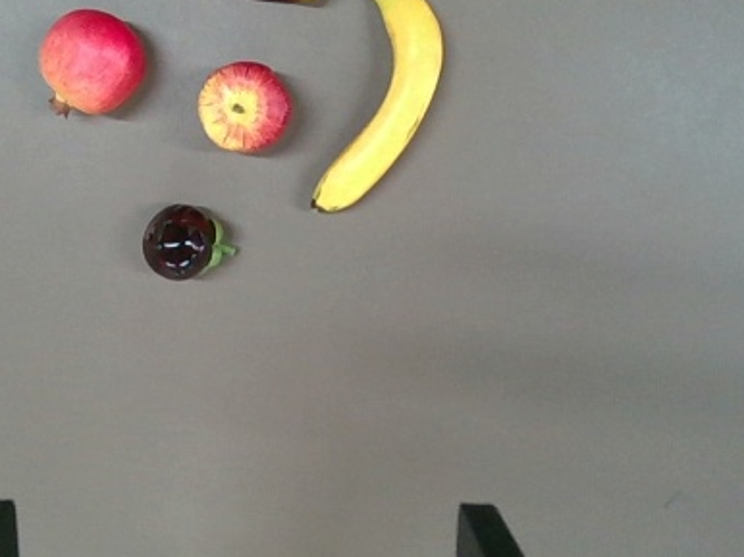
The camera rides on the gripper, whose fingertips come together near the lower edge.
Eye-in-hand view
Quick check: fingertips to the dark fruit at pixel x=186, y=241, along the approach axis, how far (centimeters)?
~43.9 centimeters.
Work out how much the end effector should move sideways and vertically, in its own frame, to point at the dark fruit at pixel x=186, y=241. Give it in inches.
Left by 2.7 inches / up by 1.5 inches.
